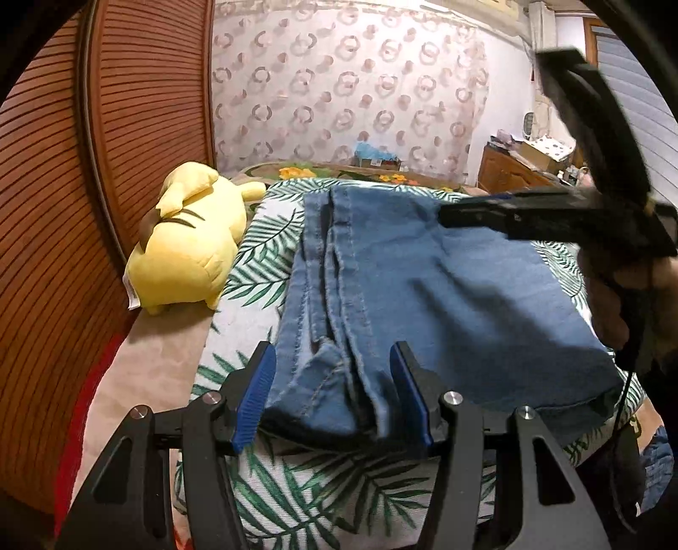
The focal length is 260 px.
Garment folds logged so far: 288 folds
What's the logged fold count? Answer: 288 folds
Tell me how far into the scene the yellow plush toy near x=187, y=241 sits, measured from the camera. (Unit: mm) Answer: 377 mm
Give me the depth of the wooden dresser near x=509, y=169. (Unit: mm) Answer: 1474 mm
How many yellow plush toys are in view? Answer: There is one yellow plush toy.
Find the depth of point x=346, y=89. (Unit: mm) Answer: 1470 mm
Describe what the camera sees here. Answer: A gripper faces folded blue denim on a leaf-print cloth, with a yellow plush toy to the left, a patterned curtain behind and a hand holding a black device on the right.
